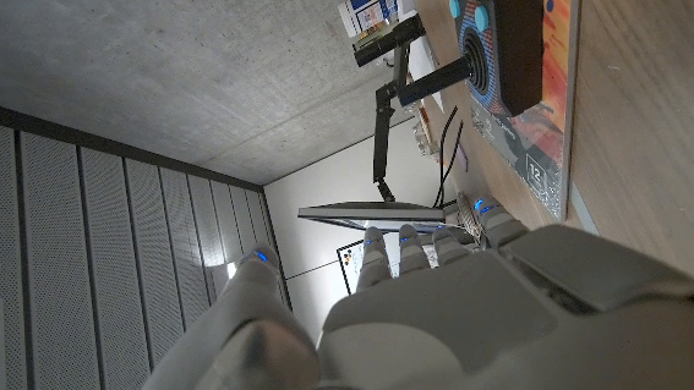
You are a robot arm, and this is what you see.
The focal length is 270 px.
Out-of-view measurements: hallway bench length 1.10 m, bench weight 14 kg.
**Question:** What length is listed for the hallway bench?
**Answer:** 1.10 m

**Question:** How far off is the spot at pixel column 257, row 16 from whoever took this picture in mm? Return JSON.
**Answer:** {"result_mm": 1093}

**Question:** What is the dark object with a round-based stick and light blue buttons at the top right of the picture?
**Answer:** It is a joystick controller.

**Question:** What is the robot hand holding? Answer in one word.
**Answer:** Nothing

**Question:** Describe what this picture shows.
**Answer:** A grey robot hand with blue lights on its fingers reaches over a wooden desk in a sideways view of a room with a monitor on a black arm and a joystick controller.

**Question:** For the spot located at column 553, row 125 and the spot at pixel column 274, row 108, whose distance to the camera is larger? Return JSON.
**Answer:** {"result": "spot at pixel column 274, row 108"}

